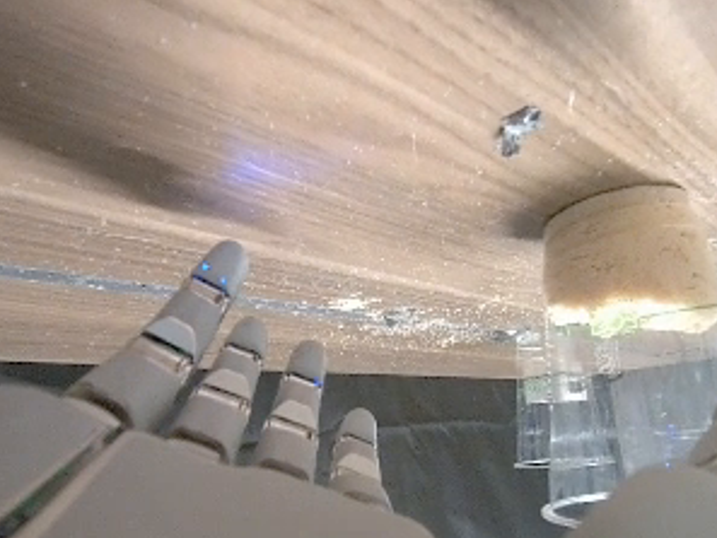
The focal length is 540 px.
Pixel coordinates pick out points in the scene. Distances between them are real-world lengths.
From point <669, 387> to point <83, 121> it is 8.5 inches.
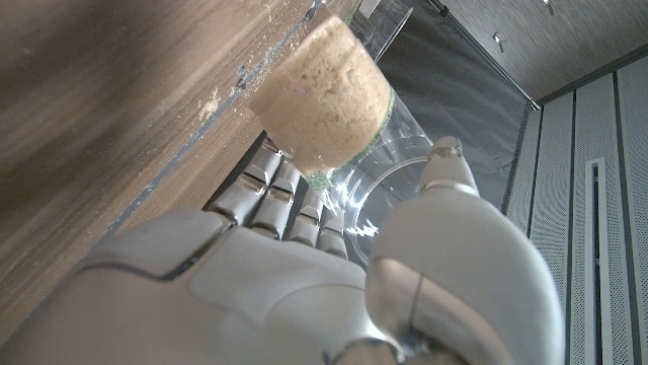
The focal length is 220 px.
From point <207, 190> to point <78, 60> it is 13.5 inches.
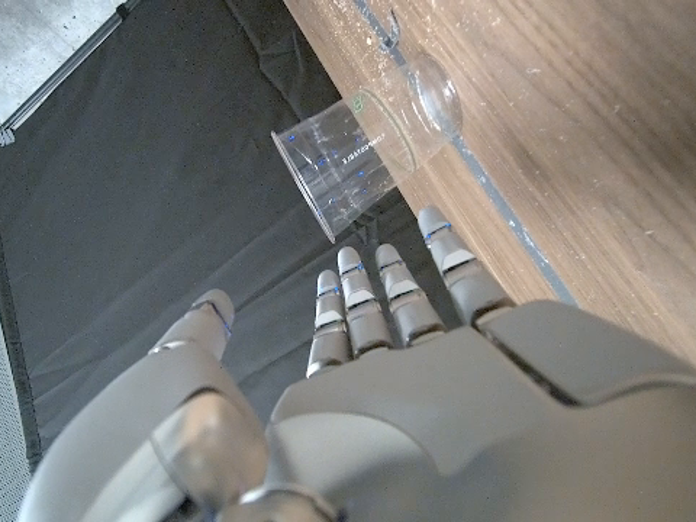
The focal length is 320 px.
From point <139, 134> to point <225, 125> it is 8.7 inches.
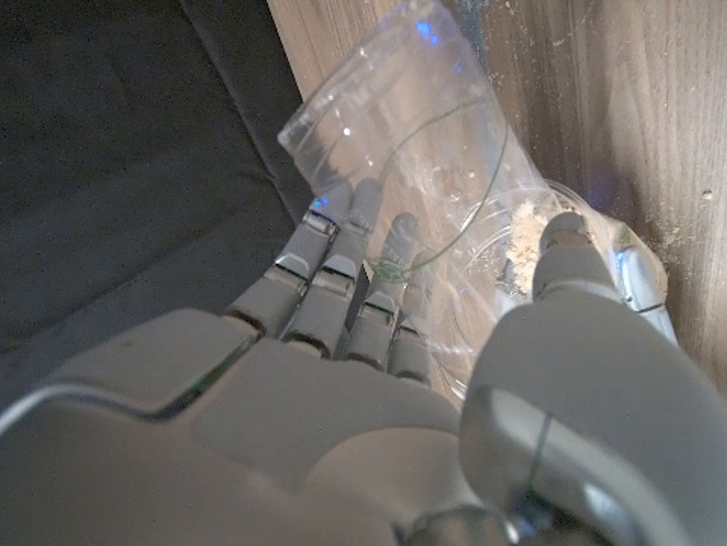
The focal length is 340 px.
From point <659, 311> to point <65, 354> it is 18.9 inches.
